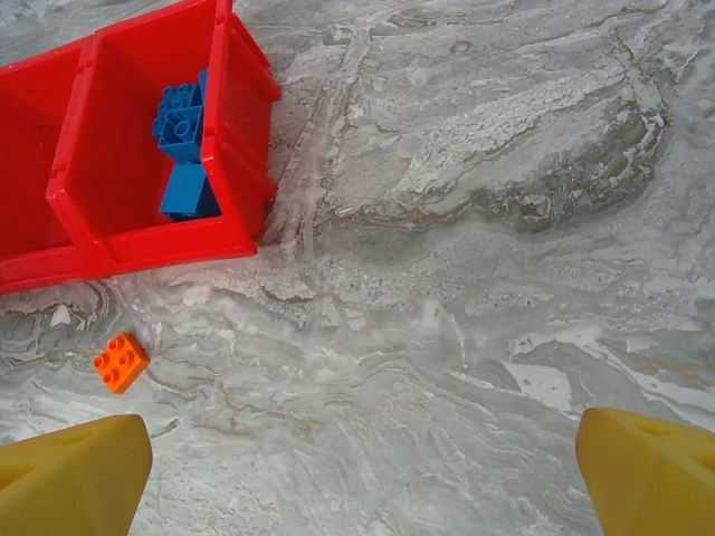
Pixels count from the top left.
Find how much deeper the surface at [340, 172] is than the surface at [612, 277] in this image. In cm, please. About 7.9 cm
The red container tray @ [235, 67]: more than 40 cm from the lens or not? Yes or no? No
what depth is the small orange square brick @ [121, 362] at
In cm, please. About 30.3 cm
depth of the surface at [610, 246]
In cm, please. About 23.5 cm
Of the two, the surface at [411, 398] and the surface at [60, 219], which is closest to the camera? The surface at [411, 398]
